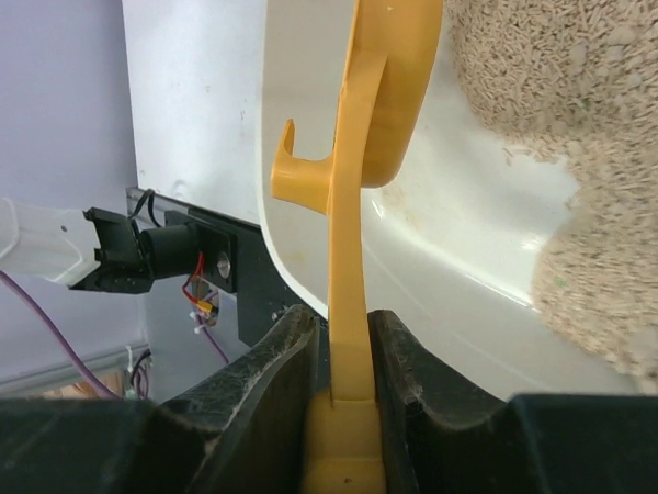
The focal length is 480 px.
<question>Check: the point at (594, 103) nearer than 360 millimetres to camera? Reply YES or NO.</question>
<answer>YES</answer>
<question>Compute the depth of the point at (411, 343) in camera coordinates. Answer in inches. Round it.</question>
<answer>4 inches</answer>
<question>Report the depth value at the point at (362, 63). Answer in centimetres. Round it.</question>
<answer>16 centimetres</answer>
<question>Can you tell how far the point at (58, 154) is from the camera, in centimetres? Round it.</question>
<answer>75 centimetres</answer>
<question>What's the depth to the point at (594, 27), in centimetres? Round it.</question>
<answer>21 centimetres</answer>
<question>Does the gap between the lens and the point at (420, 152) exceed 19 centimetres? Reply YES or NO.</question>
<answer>YES</answer>
